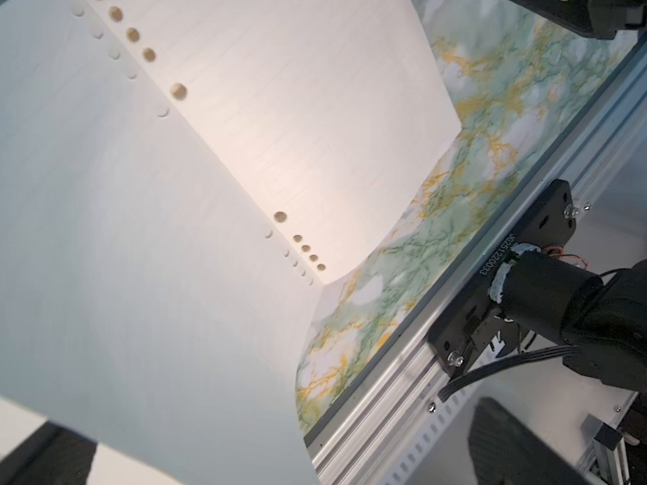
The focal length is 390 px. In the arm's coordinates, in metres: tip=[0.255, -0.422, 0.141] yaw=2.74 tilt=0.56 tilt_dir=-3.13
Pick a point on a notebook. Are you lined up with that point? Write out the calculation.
Notebook: pixel (65, 179)
Spot straight below the gripper: (153, 251)
Error right in the image ≈ -0.035 m
Error up in the image ≈ 0.039 m
Image right, in the arm's axes = (cos(yaw), sin(yaw)) = (cos(2.74), sin(2.74)) = (-0.920, 0.391)
Image up, in the arm's axes = (-sin(yaw), cos(yaw)) = (-0.391, -0.920)
Move = error right × image right + error up × image up = -0.035 × (-0.920, 0.391) + 0.039 × (-0.391, -0.920) = (0.017, -0.050) m
Target = tip + move = (0.255, -0.422) + (0.017, -0.050) = (0.272, -0.472) m
Length of the move = √(0.017² + (-0.050)²) = 0.053 m
Lined up (within 0.02 m)? 0.053 ≥ 0.02, so no
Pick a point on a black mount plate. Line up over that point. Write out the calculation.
Black mount plate: pixel (469, 323)
Spot straight below the gripper: (153, 251)
Error right in the image ≈ 0.263 m
Error up in the image ≈ -0.112 m
Image right, in the arm's axes = (cos(yaw), sin(yaw)) = (cos(2.74), sin(2.74)) = (-0.920, 0.391)
Image up, in the arm's axes = (-sin(yaw), cos(yaw)) = (-0.391, -0.920)
Move = error right × image right + error up × image up = 0.263 × (-0.920, 0.391) + (-0.112) × (-0.391, -0.920) = (-0.198, 0.206) m
Target = tip + move = (0.255, -0.422) + (-0.198, 0.206) = (0.057, -0.216) m
Length of the move = √((-0.198)² + 0.206²) = 0.286 m
Lined up already (within 0.02 m)? 0.286 ≥ 0.02, so no
